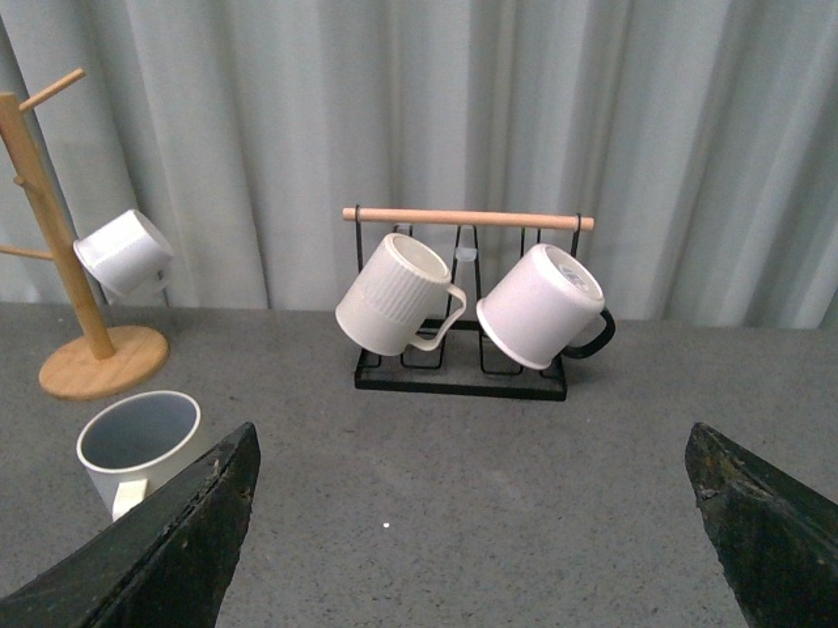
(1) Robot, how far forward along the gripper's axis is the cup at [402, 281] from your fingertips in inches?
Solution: 13.8 inches
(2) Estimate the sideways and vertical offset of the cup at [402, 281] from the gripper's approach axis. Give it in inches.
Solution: Left: 1.0 inches, down: 5.4 inches
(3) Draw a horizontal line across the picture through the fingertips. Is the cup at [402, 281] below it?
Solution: No
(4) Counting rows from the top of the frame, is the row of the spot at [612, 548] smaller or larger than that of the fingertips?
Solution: Larger
